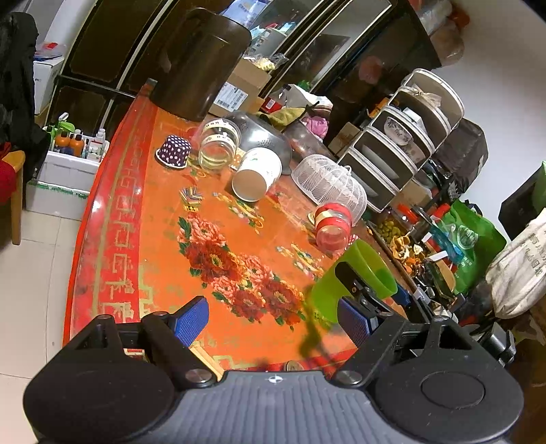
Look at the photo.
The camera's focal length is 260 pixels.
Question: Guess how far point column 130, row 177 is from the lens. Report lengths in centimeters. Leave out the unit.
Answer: 25

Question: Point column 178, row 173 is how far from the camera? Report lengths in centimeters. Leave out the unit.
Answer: 32

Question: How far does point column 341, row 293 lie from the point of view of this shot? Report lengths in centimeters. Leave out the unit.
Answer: 26

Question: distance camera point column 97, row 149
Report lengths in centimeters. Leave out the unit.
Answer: 85

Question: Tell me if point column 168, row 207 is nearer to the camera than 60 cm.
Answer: yes

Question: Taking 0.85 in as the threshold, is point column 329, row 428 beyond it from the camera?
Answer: yes

